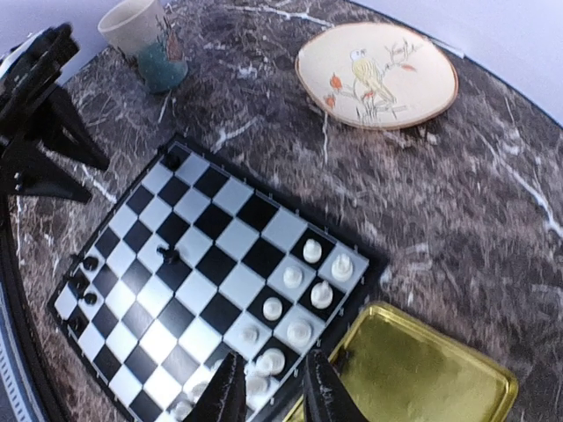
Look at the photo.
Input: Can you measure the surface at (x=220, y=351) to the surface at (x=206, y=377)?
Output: about 0.028 m
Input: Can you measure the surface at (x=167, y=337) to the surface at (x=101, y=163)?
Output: about 0.166 m
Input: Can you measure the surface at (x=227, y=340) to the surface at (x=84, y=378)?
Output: about 0.198 m
